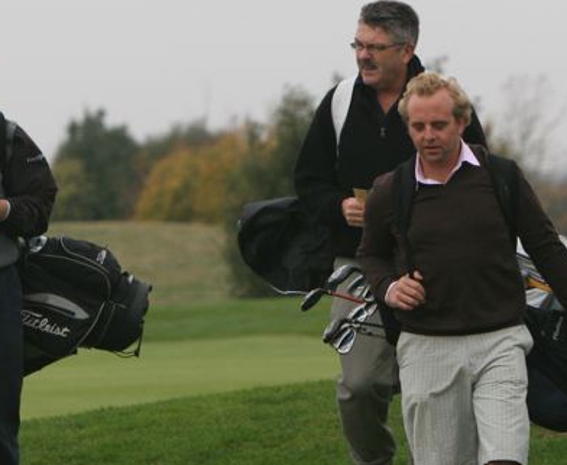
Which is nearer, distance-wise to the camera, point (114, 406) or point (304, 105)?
point (114, 406)

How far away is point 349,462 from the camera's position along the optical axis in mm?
16382

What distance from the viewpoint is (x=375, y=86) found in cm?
1322

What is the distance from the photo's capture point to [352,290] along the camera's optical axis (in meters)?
13.0

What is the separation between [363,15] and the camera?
1308 cm

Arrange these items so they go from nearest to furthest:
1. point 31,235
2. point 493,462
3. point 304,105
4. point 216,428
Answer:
point 493,462, point 31,235, point 216,428, point 304,105

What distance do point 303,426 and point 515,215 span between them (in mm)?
7140

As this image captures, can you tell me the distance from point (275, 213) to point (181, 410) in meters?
5.61

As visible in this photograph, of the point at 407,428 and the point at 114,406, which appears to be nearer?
the point at 407,428

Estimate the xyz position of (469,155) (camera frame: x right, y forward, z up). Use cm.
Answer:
(62, 1122, 26)

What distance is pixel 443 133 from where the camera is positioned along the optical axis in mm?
10928

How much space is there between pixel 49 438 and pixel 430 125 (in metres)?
7.45

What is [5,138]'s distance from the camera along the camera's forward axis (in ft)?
43.2

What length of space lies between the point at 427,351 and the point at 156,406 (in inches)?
343

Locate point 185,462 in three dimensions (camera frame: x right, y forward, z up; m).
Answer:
(-0.49, 16.67, -1.15)

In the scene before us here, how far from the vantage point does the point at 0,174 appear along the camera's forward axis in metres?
13.1

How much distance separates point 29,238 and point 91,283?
46cm

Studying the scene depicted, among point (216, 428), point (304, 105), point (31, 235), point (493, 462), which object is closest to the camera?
point (493, 462)

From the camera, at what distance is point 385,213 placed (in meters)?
11.4

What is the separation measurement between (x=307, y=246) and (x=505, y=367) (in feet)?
9.75

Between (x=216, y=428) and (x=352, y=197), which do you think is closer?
(x=352, y=197)

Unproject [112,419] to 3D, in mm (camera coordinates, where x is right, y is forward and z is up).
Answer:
(-970, 18888, -1056)

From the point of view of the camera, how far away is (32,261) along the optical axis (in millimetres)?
13484
